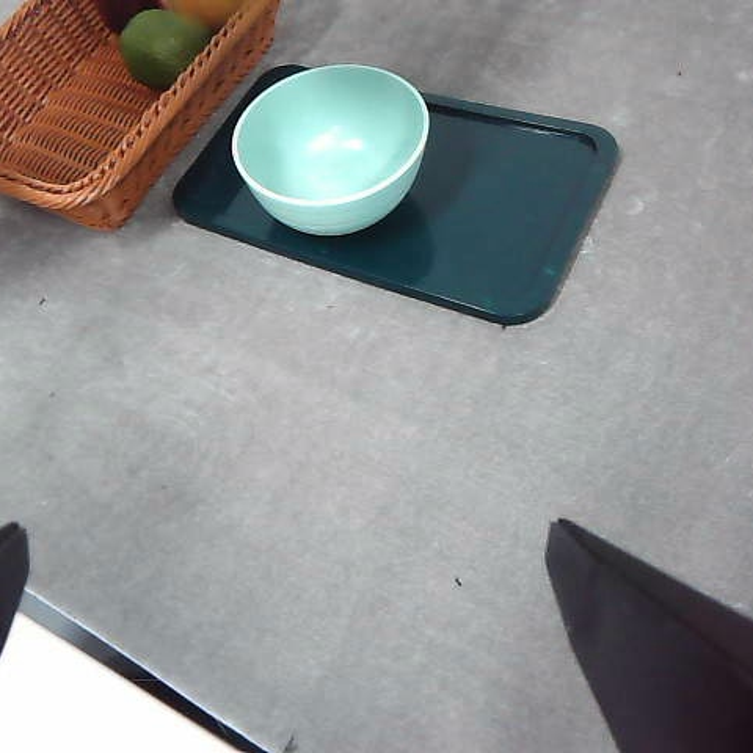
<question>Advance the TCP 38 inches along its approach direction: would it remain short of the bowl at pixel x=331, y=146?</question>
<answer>No.</answer>
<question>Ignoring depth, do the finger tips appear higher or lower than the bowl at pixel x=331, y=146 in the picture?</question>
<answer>In the picture, the finger tips appear lower than the bowl at pixel x=331, y=146.</answer>
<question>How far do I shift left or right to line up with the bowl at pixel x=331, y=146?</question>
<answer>Around 1.2 inches right.</answer>
